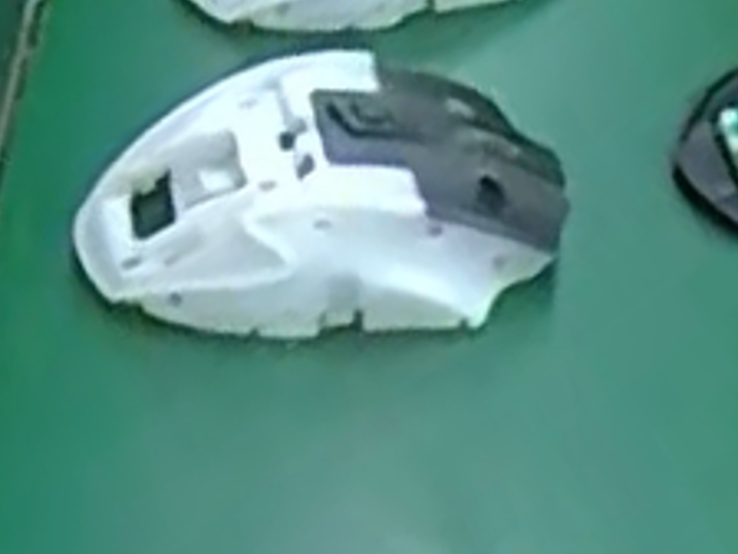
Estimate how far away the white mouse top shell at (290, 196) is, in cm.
48.9
